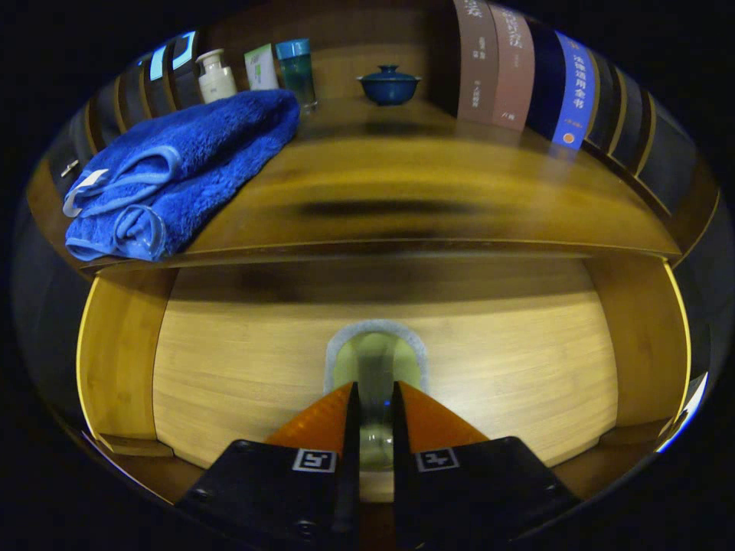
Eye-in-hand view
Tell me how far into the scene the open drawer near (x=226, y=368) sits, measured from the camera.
It's about 18.1 cm away.

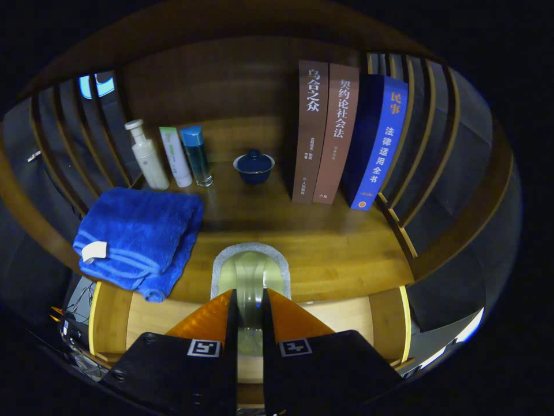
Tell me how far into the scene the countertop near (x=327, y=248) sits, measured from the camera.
It's about 26.4 cm away.

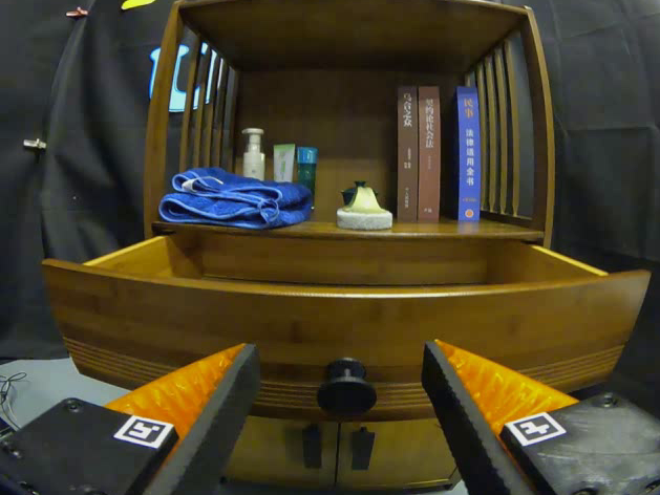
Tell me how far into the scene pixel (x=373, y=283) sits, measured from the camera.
It's about 55.1 cm away.

